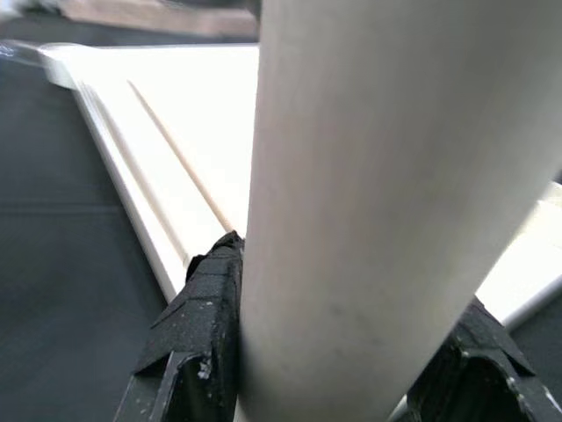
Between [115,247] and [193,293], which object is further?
[115,247]

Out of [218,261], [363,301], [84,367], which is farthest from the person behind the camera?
[84,367]

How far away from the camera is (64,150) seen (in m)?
0.31

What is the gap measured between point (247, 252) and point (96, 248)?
0.21m

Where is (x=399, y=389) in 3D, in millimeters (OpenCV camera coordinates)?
(21, 32, 64)

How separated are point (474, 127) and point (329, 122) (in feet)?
0.06

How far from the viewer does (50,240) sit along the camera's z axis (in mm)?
235

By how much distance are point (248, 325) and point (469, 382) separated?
39 mm

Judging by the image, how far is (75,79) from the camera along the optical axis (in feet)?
1.16

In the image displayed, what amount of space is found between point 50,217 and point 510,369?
0.913ft

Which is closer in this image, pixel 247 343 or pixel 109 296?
pixel 247 343

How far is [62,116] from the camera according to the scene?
348 millimetres

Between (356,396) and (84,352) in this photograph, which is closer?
(356,396)

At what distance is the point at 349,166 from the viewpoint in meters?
0.05

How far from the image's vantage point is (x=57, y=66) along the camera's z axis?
0.38 metres

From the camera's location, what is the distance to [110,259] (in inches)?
9.05

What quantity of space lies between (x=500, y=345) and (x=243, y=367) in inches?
1.82

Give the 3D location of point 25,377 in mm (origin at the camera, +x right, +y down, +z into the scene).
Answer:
(-121, 80, 168)

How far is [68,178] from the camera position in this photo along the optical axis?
0.28 meters

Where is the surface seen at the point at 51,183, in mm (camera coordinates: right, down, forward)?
(-180, -19, 276)

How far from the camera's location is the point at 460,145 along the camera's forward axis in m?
0.04

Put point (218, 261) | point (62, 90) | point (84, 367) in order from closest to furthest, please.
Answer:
point (218, 261), point (84, 367), point (62, 90)

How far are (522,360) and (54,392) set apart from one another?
0.622 ft
